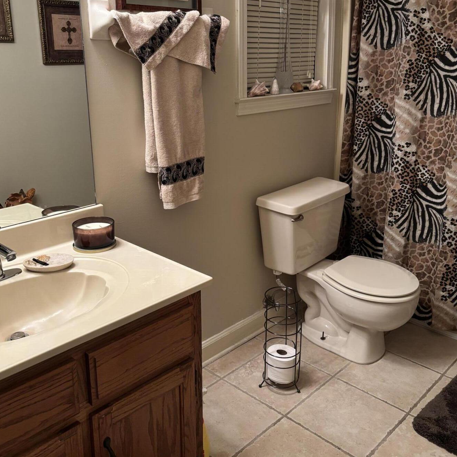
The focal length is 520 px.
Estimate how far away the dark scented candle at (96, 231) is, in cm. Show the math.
Edges: (72, 233), (114, 233)
Real size ≈ 13.3 cm
Size in pixels = 114 - 72 = 42 px
Distance from the camera = focal length × real size / size in pixels = 520 × 13.3 / 42 = 164.7 cm
